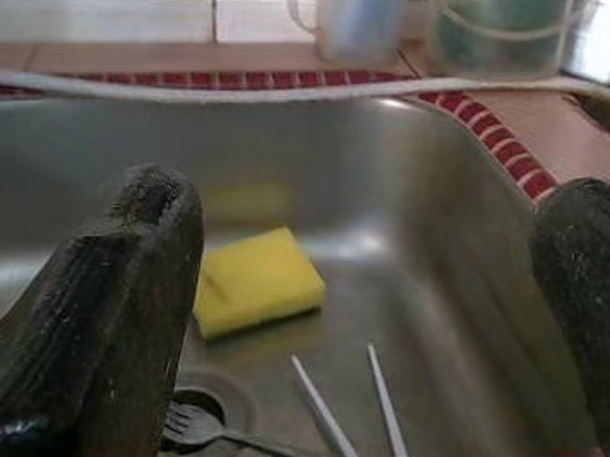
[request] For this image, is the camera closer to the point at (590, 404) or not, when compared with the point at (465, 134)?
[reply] yes
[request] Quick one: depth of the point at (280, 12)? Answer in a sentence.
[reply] From the viewpoint of this photo, the point at (280, 12) is 0.540 m away.
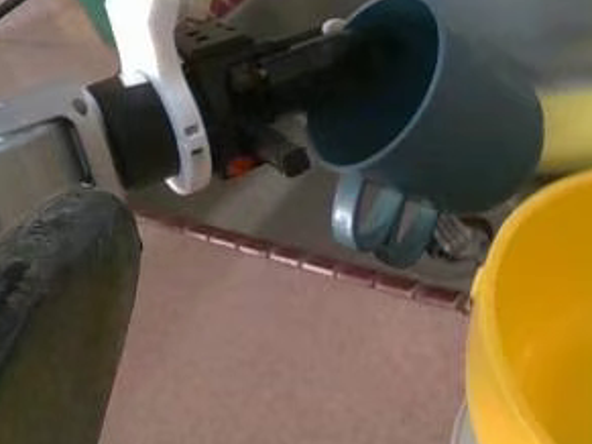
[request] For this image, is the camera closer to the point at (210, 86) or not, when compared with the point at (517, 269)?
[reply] no
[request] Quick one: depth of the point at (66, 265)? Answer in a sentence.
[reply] From the viewpoint of this photo, the point at (66, 265) is 0.081 m away.
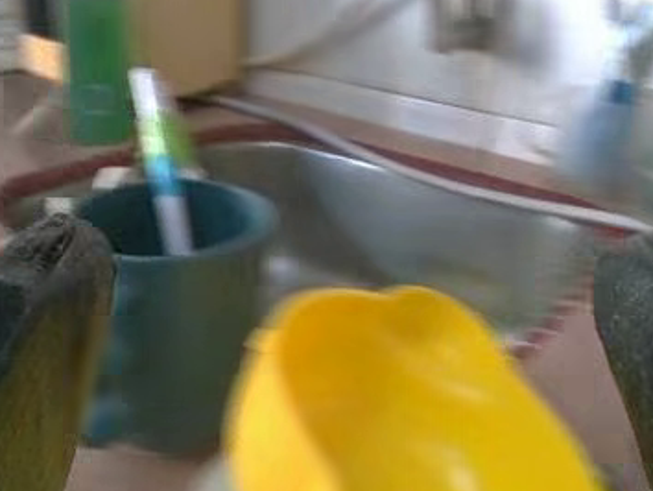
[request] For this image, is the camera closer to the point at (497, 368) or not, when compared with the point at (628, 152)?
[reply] yes
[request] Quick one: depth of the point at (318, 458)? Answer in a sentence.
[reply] From the viewpoint of this photo, the point at (318, 458) is 0.172 m away.
